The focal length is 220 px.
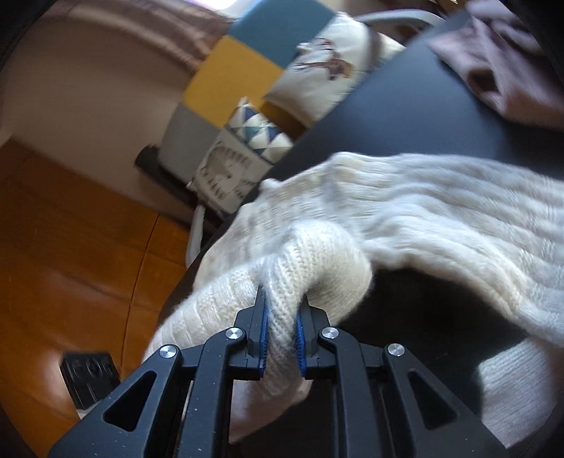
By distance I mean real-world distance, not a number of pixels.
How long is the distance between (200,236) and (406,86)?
0.914 metres

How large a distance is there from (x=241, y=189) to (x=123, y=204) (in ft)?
3.592

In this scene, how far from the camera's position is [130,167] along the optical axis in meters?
1.176

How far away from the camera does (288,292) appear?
0.103 meters

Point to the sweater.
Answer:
(423, 218)

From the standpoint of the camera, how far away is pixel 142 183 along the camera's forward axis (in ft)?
4.216

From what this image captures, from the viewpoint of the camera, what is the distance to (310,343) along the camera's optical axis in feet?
0.250

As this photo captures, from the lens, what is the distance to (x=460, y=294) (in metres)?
0.094

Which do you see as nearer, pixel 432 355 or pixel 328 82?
pixel 432 355

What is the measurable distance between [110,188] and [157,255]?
68.8cm

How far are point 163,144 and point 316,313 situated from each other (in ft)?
3.926

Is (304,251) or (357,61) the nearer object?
(304,251)

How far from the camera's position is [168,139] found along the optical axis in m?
0.940

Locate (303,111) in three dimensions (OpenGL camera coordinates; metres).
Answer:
(0.085, 0.428, -0.657)

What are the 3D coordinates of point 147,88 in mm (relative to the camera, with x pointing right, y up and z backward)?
(-751, 842, -846)

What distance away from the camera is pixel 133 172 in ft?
3.967

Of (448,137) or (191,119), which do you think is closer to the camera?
(448,137)

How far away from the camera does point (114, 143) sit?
103.0 cm

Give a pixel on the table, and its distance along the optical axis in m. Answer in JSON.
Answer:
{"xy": [405, 105], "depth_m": 0.195}
